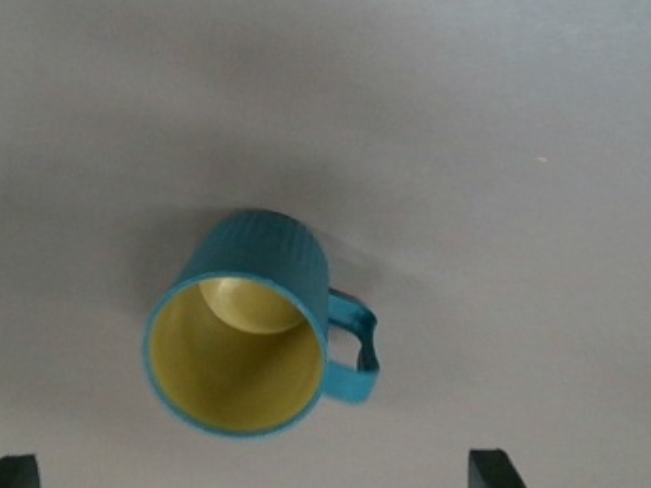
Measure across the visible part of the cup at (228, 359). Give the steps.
Actual size ≈ 9.3 cm
Opposite edges: (168, 406), (327, 284)
Size in pixels = √((327 − 168)² + (406 − 284)²) = 200 px
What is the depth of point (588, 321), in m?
0.395
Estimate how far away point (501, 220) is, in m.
0.384
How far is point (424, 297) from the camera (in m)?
0.400
